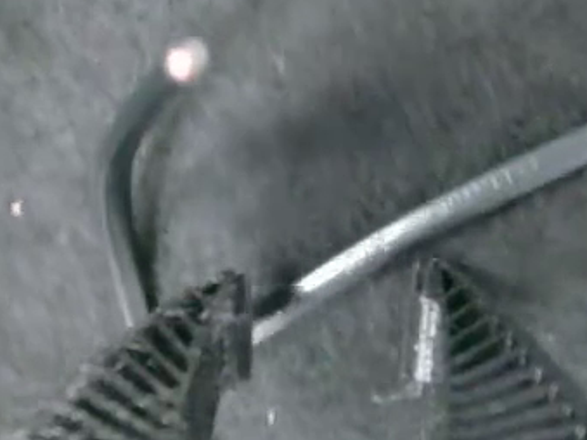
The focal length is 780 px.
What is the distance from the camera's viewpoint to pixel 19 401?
0.472ft

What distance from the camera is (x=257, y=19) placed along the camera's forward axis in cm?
11.3

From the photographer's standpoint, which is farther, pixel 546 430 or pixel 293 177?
pixel 293 177

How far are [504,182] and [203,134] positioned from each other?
1.81 inches

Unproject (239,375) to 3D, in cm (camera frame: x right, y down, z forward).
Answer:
(-0.8, 2.4, 12.2)

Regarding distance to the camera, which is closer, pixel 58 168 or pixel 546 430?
pixel 546 430

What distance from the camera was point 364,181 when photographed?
119 millimetres

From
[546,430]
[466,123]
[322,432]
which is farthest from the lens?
[322,432]

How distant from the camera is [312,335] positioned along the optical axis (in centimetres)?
13.0

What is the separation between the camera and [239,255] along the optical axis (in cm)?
12.7

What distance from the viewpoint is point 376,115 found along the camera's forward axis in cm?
11.5

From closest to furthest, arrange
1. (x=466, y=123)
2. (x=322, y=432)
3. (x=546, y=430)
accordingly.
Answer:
1. (x=546, y=430)
2. (x=466, y=123)
3. (x=322, y=432)

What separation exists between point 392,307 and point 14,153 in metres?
0.065

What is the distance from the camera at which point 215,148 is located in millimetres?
121

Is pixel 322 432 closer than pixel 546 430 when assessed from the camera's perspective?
No

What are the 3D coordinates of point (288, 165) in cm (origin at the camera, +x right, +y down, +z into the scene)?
(-0.1, -0.8, 12.0)

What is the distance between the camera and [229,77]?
11.6 cm

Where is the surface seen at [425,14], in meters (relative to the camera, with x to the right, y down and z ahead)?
(0.018, -0.029, 0.109)

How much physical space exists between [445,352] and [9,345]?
7.9 cm

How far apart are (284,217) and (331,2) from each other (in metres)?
0.034

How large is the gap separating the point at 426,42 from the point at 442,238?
1.18 inches

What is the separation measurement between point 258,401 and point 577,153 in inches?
2.61

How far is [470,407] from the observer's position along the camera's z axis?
9.4 cm
